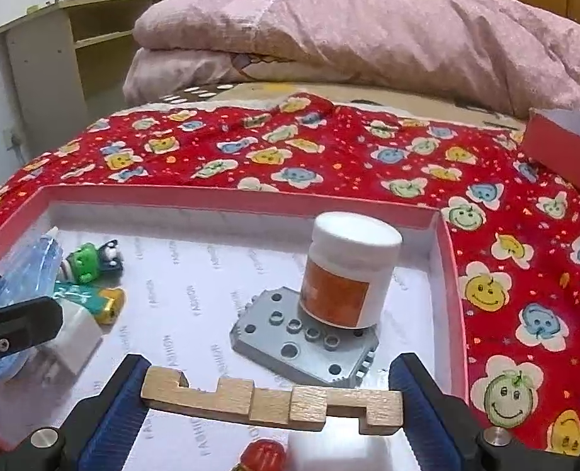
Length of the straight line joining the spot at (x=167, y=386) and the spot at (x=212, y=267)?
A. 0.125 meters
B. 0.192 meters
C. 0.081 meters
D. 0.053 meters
A
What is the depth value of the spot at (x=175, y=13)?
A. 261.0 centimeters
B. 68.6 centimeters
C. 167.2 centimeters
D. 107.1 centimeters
B
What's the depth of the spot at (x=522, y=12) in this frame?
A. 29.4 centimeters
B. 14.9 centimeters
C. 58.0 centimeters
C
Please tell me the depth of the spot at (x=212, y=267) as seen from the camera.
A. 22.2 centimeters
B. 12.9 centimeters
A
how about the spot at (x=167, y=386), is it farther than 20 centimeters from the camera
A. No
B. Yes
A
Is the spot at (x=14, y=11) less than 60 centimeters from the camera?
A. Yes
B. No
B
